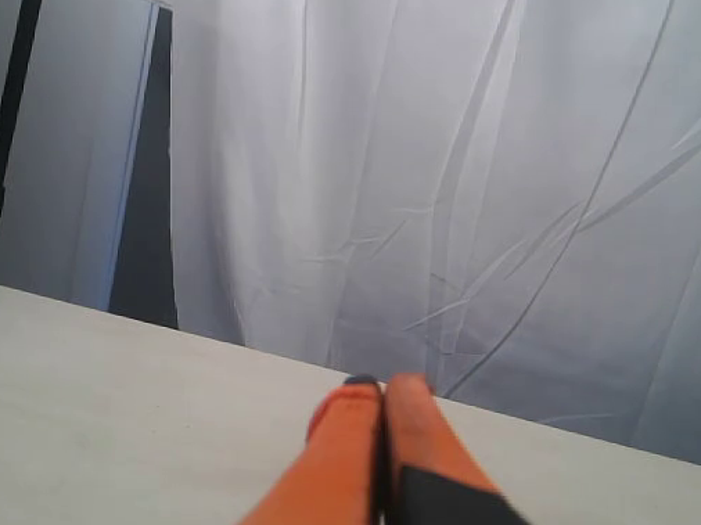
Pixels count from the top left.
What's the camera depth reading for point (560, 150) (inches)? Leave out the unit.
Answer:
29.2
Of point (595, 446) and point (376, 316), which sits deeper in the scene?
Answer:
point (376, 316)
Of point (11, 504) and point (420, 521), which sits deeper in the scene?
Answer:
point (11, 504)
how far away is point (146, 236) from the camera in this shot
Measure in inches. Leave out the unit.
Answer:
37.5
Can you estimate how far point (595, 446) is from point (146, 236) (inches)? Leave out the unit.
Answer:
24.8
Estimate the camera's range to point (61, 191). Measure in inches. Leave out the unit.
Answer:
37.2
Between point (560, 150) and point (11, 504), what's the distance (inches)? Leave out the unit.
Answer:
23.6
